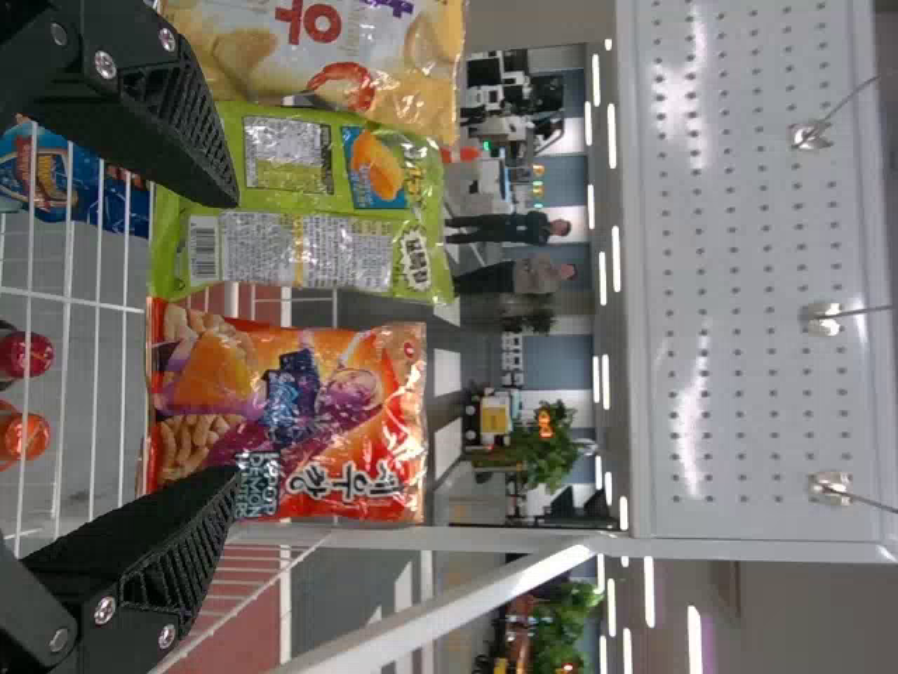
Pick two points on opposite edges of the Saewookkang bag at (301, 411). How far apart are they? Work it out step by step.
True span ≈ 20.1 cm
Opposite edges: (150, 407), (422, 415)
Apparent span = √((422 - 150)² + (415 - 407)²) = 272 px
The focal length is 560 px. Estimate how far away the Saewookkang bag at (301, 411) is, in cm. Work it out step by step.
Depth = focal length × true span / apparent span = 560 × 20.1 / 272 = 41.4 cm
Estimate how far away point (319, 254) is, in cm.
42.9
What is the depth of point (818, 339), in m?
0.395
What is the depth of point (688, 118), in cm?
41.8
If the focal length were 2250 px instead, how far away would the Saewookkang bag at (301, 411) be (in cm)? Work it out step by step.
Depth = focal length × true span / apparent span = 2250 × 20.1 / 272 = 166.3 cm
